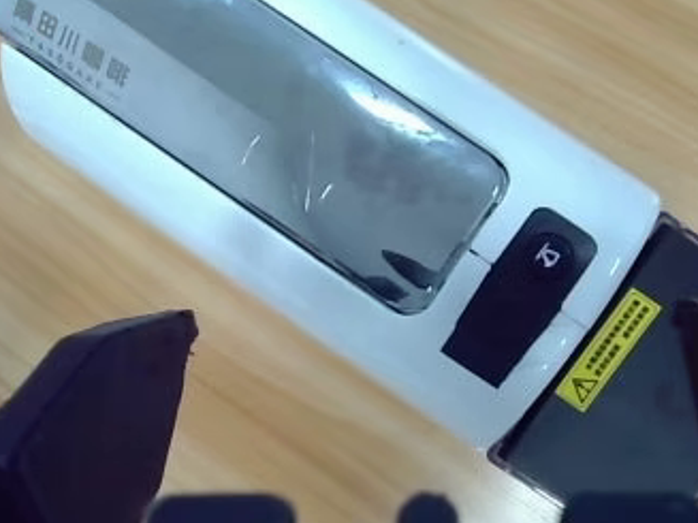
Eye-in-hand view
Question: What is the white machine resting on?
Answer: A wooden surface

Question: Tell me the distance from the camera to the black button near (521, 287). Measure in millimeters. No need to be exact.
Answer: 163

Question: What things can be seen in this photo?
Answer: White machine, black button, yellow warning label, wooden surface, dark gripper fingers

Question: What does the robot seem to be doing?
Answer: Possibly reaching toward the white machine

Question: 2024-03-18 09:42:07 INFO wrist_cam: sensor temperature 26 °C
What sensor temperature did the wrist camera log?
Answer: The wrist camera logged a sensor temperature of 26 °C.

